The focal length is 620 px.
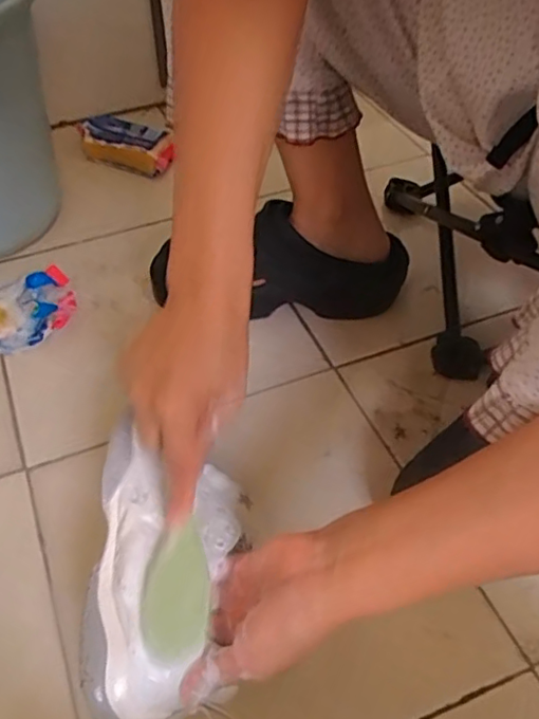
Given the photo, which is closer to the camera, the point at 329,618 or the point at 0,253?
the point at 329,618

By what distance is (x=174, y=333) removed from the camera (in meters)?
0.379

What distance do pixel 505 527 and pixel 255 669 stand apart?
0.503 feet

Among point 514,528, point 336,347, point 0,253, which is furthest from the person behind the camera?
point 0,253

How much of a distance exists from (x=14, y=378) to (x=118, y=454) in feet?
0.750

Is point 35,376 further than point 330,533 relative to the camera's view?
Yes

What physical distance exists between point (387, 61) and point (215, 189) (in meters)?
0.212

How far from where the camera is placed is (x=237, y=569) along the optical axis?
389 millimetres

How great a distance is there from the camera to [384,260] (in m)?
0.642

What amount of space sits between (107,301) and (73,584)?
0.323 meters

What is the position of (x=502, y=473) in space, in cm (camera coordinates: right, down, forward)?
(11.6, 5.7, 31.0)

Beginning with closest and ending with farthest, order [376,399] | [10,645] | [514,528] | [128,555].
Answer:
1. [514,528]
2. [128,555]
3. [10,645]
4. [376,399]

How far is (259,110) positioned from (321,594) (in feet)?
0.931

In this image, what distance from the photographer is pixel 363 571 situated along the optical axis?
324 mm

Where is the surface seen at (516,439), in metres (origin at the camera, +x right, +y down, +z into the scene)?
(0.125, 0.041, 0.317)

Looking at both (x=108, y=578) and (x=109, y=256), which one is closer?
(x=108, y=578)

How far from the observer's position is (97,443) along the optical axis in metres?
0.540

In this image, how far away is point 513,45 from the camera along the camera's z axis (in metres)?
0.398

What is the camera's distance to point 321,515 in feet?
1.655

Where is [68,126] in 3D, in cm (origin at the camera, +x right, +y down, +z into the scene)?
(-29.7, -34.2, 91.6)

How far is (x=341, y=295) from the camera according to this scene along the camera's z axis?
65.4 centimetres

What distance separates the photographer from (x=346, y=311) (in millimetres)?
655

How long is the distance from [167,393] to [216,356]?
3.8cm
